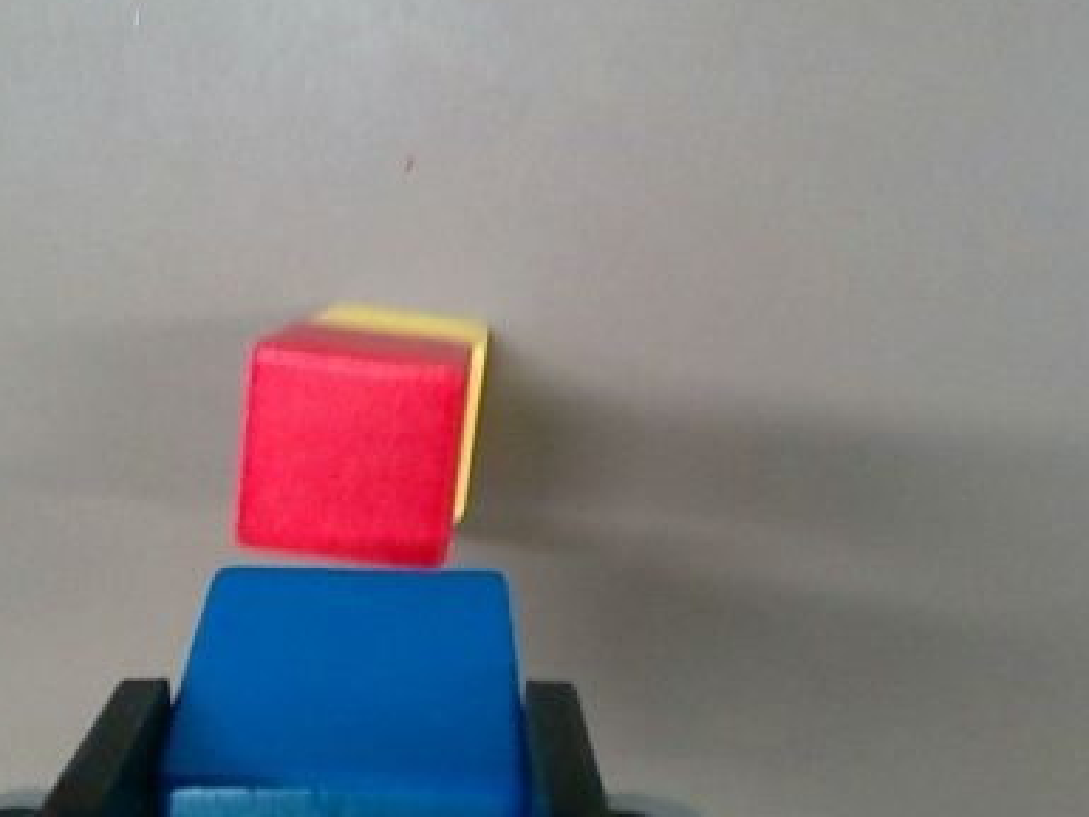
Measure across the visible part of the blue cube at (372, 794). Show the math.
True span ≈ 4.4 cm
Edges: (162, 794), (527, 794)
Apparent span = 527 - 162 = 365 px
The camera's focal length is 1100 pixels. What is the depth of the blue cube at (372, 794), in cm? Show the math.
Distance from the camera = focal length · true span / apparent span = 1100 · 4.4 / 365 = 13.3 cm
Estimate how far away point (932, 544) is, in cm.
33.8
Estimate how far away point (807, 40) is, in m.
0.320
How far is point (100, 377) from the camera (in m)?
0.352
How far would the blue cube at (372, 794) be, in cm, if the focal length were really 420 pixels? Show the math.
Distance from the camera = focal length · true span / apparent span = 420 · 4.4 / 365 = 5.1 cm
